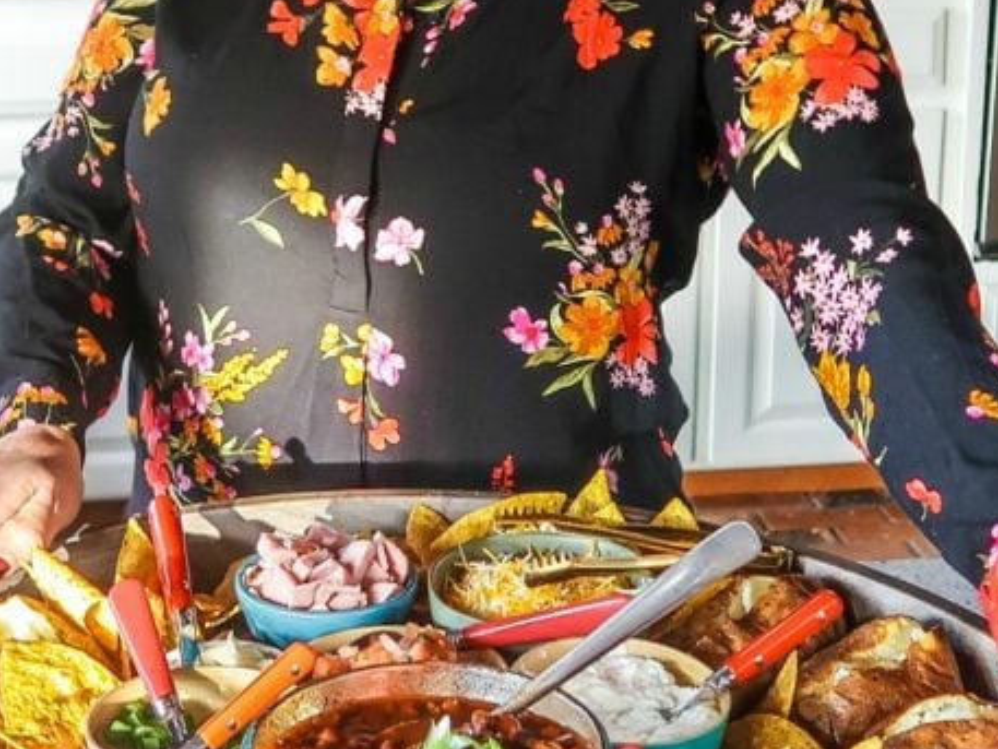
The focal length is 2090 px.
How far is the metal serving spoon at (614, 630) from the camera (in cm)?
98.5
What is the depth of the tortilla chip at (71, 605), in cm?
105.6
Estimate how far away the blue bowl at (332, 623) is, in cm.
105.8
